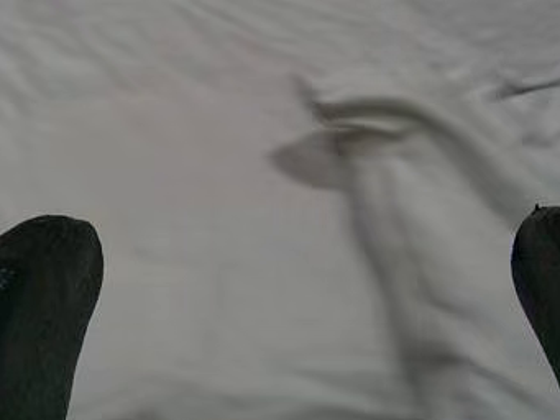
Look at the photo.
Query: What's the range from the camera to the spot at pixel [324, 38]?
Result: roughly 22.6 in
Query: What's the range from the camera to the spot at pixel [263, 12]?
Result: roughly 24.1 in
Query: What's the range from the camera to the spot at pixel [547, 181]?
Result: roughly 15.2 in
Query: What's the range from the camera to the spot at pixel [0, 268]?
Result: roughly 3.0 in
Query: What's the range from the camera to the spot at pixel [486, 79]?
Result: roughly 19.2 in
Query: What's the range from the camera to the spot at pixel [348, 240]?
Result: roughly 15.7 in
